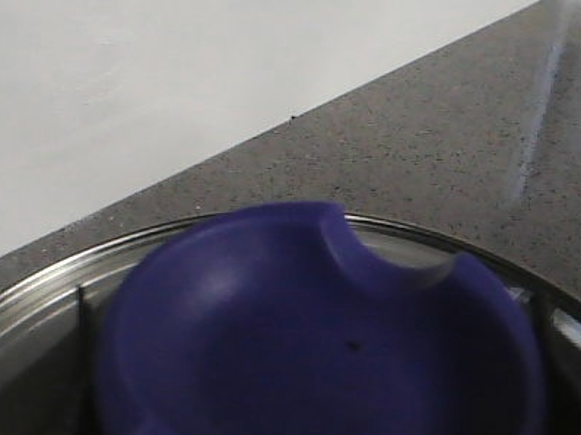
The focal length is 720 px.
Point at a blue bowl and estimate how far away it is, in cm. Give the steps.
Position in the image: (289, 378)
Edges: (97, 364), (540, 364)
Apparent span = 540 - 97 = 443 px
True span ≈ 5.8 cm
Distance from the camera = focal length × true span / apparent span = 720 × 5.8 / 443 = 9.4 cm
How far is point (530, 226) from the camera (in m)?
0.41
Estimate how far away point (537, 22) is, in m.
0.62
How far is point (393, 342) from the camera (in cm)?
10.5
